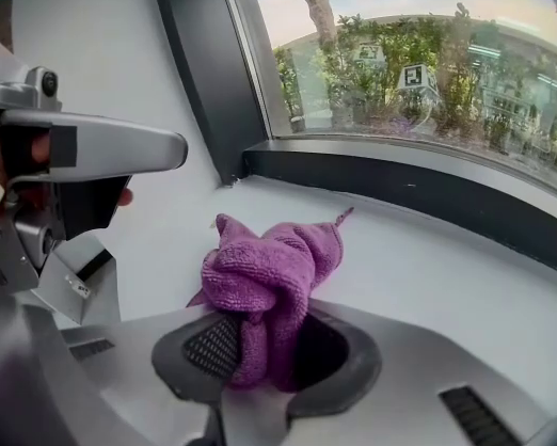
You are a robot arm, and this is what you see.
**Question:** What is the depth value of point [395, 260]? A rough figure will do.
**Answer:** Roughly 12 centimeters.

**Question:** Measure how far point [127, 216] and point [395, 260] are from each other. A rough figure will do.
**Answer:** Roughly 37 centimeters.

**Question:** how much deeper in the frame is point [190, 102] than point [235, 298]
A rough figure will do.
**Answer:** Roughly 14 centimeters.

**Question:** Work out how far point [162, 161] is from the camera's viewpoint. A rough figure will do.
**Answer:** Roughly 7 centimeters.

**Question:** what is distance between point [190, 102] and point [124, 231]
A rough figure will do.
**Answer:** Roughly 25 centimeters.

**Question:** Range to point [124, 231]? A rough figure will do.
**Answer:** Roughly 21 centimeters.

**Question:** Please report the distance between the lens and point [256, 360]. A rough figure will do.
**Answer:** Roughly 8 centimeters.

